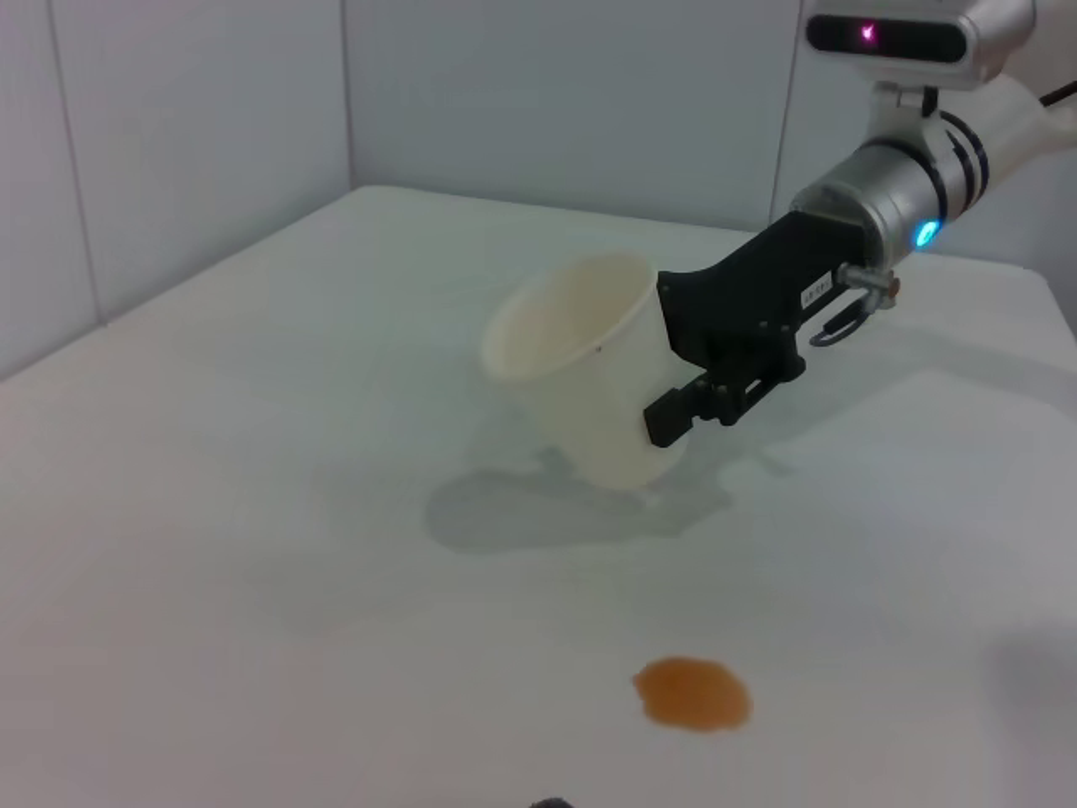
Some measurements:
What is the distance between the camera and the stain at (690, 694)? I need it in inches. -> Roughly 14.5 inches from the viewpoint.
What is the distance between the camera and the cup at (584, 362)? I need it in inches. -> Roughly 15.2 inches from the viewpoint.
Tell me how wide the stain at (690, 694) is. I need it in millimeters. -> Maybe 40 millimeters.
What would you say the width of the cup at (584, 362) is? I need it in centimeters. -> The cup at (584, 362): about 6.6 centimeters.
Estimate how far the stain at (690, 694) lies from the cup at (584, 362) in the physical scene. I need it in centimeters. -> Around 12.6 centimeters, point to point.
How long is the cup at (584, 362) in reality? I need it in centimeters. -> That's around 9.8 centimeters.
